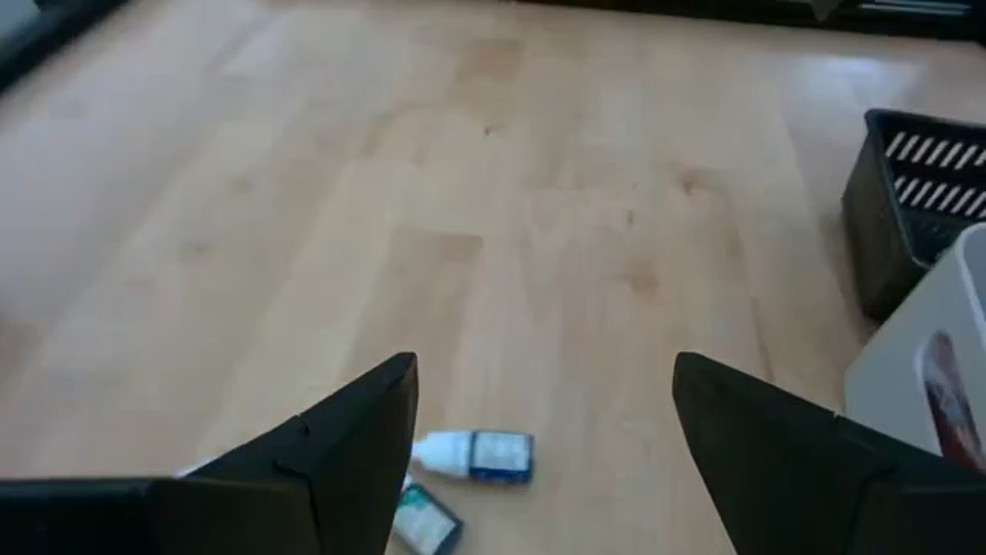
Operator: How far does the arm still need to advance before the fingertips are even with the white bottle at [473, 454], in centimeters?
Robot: Still 5.6 cm.
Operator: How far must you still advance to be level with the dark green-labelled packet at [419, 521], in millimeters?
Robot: 35 mm in the pointing direction.
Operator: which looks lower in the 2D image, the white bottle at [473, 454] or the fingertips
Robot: In the 2D image, the white bottle at [473, 454] appears lower than the fingertips.
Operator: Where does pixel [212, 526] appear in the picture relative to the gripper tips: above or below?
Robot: Pixel [212, 526] appears below the gripper tips in the picture.
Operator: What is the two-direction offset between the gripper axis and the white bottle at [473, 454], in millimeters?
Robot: Move 19 mm to the left and 68 mm down.
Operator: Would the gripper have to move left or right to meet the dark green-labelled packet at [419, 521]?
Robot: Left for the dark green-labelled packet at [419, 521].
